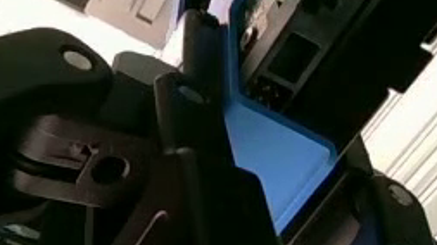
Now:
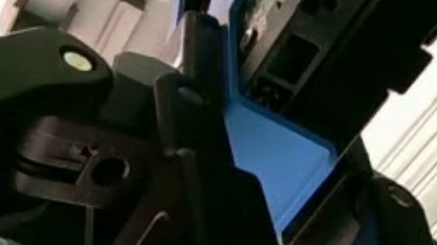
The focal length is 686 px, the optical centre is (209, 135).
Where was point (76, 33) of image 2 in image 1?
out of view
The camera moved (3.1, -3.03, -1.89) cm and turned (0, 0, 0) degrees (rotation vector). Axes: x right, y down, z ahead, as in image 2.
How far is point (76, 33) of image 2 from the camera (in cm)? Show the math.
Same point in image 1: out of view, so can't triangulate
Depth by eye ≈ 49.3 cm
